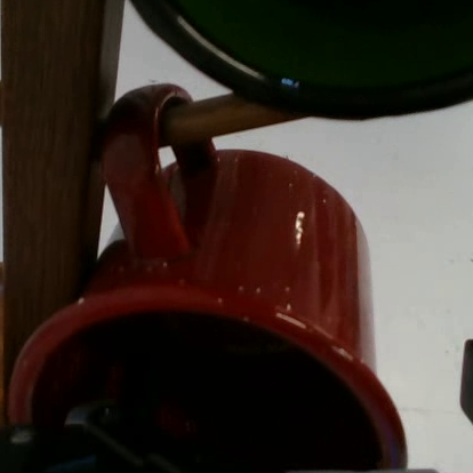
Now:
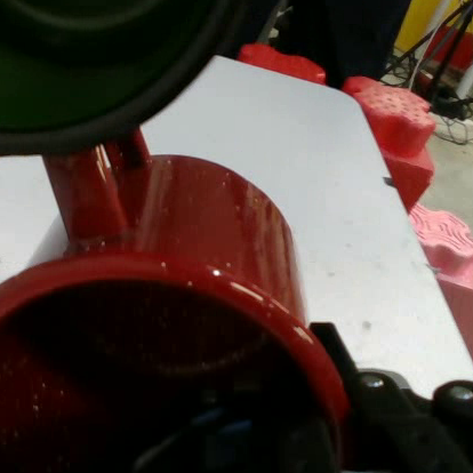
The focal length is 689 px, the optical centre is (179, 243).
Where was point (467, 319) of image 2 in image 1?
out of view
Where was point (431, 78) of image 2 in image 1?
out of view
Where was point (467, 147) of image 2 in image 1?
out of view
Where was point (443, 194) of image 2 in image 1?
out of view
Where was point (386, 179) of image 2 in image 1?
out of view
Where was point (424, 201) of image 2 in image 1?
out of view
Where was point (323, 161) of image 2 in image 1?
out of view
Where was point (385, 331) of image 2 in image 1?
out of view
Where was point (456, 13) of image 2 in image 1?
out of view
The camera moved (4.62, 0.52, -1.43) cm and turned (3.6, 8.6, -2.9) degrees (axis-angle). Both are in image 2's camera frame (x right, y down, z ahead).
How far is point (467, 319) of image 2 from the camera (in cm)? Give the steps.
In image 1: out of view, so can't triangulate
Estimated depth ~ 103.8 cm
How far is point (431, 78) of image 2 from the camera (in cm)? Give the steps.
In image 1: out of view, so can't triangulate
Estimated depth ~ 273.0 cm
